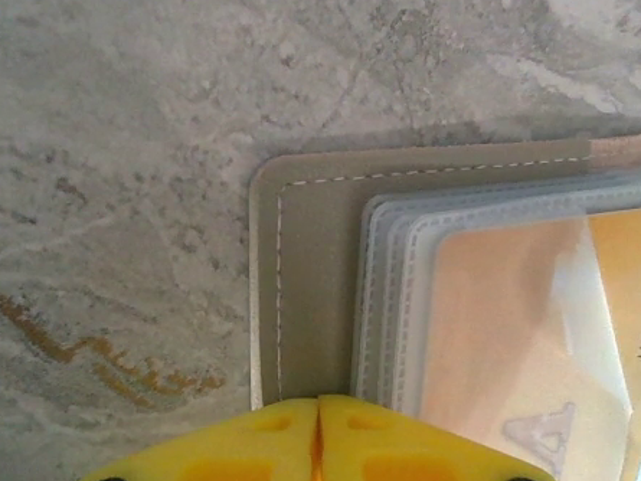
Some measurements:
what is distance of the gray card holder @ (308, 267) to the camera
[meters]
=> 0.08 m.
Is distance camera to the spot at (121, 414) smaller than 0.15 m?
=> Yes.
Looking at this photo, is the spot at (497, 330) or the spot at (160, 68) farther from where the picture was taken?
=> The spot at (497, 330).
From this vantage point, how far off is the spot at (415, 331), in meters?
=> 0.08 m.
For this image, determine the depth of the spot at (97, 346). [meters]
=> 0.08 m.
